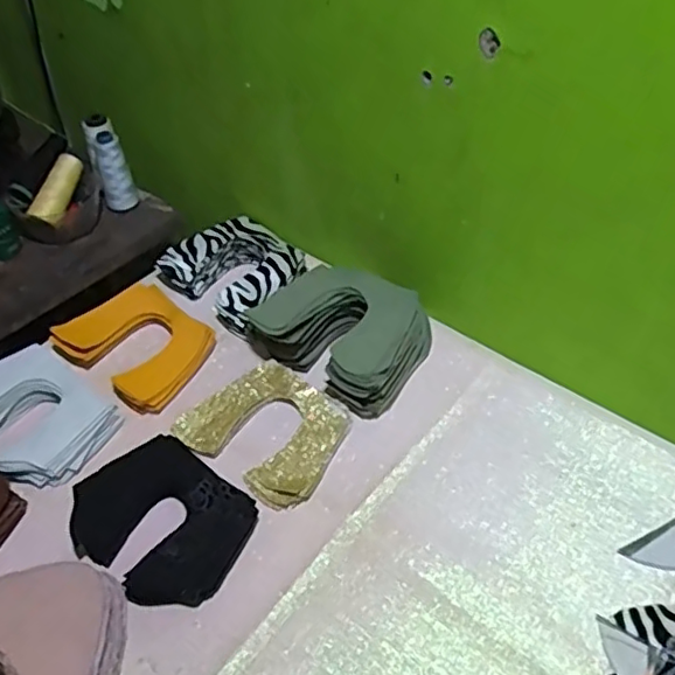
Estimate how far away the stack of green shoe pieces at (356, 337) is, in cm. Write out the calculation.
Edge pixels: (248, 310), (394, 402)
Actual span ≈ 19.0 cm
Apparent span = √((394 − 248)² + (402 − 310)²) = 173 px
Focal length ≈ 690 px
Depth = focal length × actual span ÷ apparent span = 690 × 19.0 ÷ 173 = 75.8 cm
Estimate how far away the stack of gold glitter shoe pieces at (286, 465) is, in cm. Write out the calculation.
Edge pixels: (191, 408), (310, 497)
Actual span ≈ 15.2 cm
Apparent span = √((310 − 191)² + (497 − 408)²) = 149 px
Depth = focal length × actual span ÷ apparent span = 690 × 15.2 ÷ 149 = 70.4 cm
